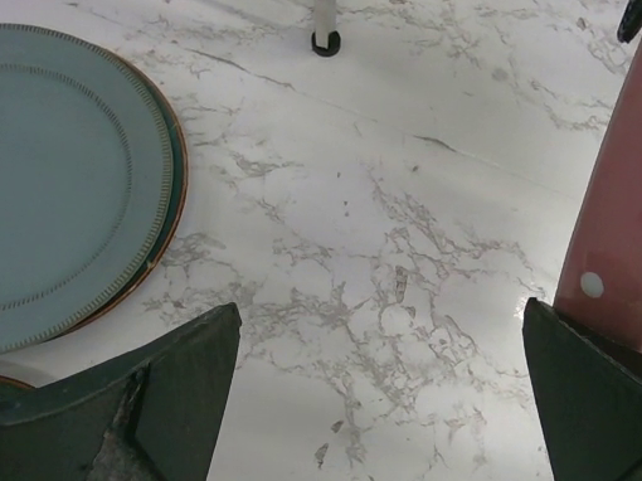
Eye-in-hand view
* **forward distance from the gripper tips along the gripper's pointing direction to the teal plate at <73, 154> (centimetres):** 17.9
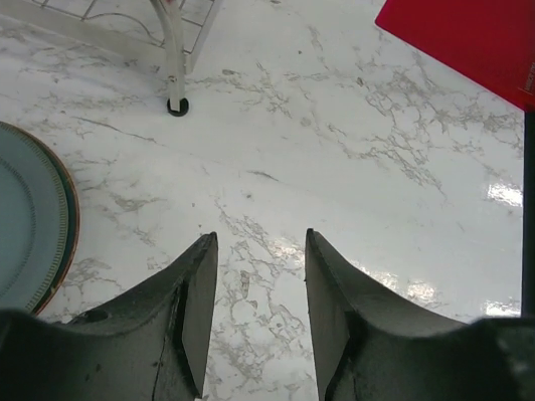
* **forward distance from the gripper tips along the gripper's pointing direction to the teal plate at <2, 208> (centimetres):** 12.6
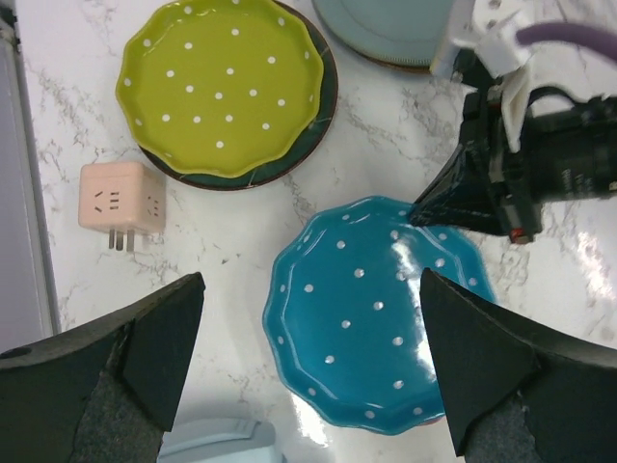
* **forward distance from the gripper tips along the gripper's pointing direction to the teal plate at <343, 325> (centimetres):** 6.9
